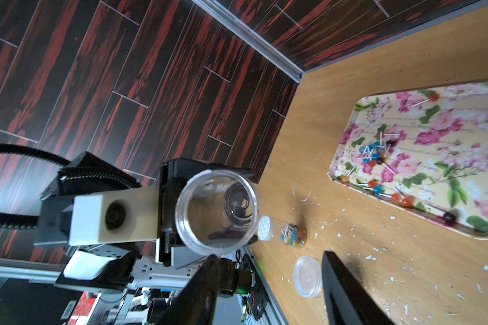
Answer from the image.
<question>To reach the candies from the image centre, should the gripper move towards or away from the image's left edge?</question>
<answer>away from</answer>
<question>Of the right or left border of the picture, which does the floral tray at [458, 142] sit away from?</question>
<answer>left</answer>
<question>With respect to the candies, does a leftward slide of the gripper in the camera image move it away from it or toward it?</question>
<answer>away from it</answer>
